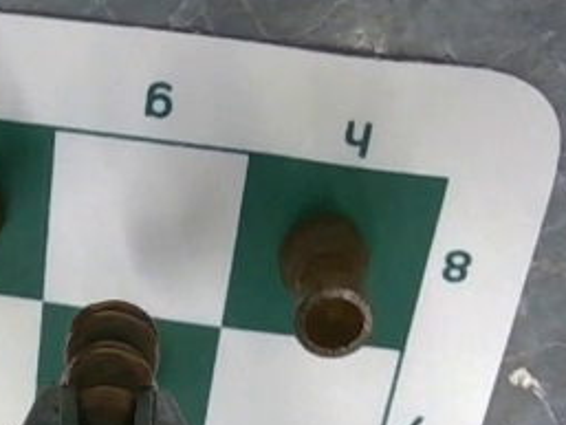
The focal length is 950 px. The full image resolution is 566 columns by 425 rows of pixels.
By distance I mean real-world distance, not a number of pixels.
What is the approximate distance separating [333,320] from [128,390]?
3.9cm

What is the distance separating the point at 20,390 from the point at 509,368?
0.335 ft

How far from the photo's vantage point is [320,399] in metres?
0.201

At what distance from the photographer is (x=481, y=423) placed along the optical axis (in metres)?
0.203

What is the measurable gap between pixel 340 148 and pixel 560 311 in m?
0.056

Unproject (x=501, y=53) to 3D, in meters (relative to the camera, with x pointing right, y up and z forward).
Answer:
(0.038, 0.028, 0.181)

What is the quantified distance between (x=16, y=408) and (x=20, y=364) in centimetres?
1.1

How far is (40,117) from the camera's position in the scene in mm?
179

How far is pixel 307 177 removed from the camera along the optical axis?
185mm

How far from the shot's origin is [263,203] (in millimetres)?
187

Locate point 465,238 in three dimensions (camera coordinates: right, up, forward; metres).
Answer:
(0.034, -0.006, 0.190)

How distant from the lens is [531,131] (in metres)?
0.185

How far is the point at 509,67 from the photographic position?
0.182 meters

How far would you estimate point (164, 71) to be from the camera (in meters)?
0.178

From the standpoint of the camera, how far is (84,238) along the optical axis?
18.7 cm

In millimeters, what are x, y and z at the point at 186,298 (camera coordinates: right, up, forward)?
(-20, -18, 192)

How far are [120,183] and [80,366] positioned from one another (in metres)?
0.050

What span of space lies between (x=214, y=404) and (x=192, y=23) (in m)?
0.079
